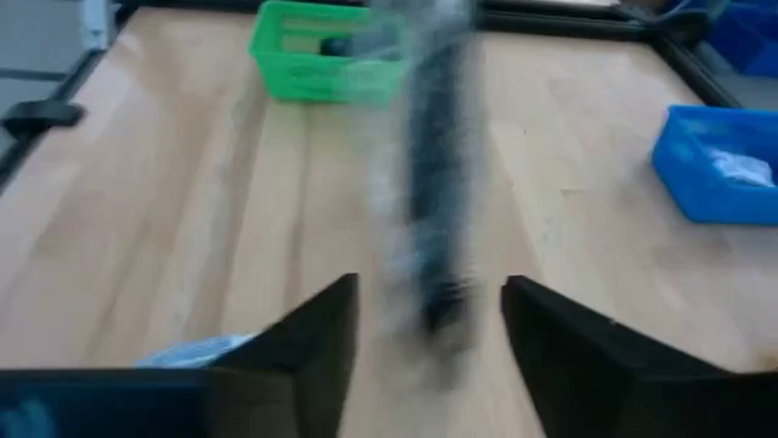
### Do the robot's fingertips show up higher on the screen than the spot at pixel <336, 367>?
Yes.

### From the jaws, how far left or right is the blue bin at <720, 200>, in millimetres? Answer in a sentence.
I need to move sideways to line up with the blue bin at <720, 200>, and the move is 268mm right.

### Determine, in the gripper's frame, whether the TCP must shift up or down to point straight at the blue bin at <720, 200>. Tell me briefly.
You'd move down.

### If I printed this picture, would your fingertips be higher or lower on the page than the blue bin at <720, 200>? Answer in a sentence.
The fingertips are lower in the picture.

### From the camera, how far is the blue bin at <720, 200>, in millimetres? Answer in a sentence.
The camera sees the blue bin at <720, 200> at a depth of 331mm.

